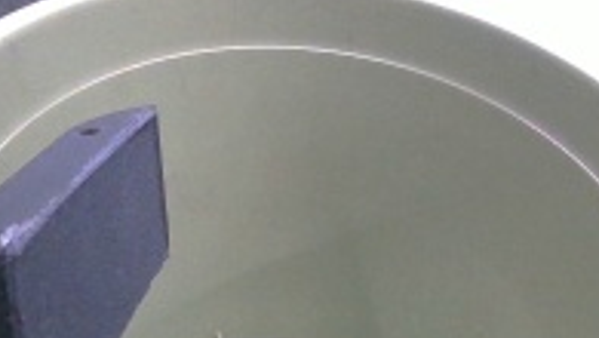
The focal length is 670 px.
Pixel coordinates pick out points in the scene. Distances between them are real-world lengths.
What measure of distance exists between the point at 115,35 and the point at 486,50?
132 mm

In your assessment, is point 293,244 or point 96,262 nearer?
point 96,262

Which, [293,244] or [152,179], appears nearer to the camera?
[152,179]

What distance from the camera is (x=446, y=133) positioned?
0.256 metres

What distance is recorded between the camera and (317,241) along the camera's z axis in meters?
0.296

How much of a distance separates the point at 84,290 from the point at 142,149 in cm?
2.1

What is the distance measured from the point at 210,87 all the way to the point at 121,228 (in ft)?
0.566

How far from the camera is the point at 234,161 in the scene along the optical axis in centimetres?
27.3

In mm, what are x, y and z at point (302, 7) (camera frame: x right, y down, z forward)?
(1, -62, 253)

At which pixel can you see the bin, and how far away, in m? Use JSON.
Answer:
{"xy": [373, 78], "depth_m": 0.261}

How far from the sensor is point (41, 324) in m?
0.071

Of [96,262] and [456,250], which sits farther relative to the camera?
[456,250]

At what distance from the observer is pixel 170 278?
29.3 centimetres

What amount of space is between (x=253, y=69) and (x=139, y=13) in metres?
0.049

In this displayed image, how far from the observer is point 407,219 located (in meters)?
0.276

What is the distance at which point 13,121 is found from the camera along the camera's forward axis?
19.7 cm

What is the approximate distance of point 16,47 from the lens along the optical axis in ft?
0.629

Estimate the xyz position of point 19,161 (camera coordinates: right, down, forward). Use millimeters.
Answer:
(-78, -3, 199)
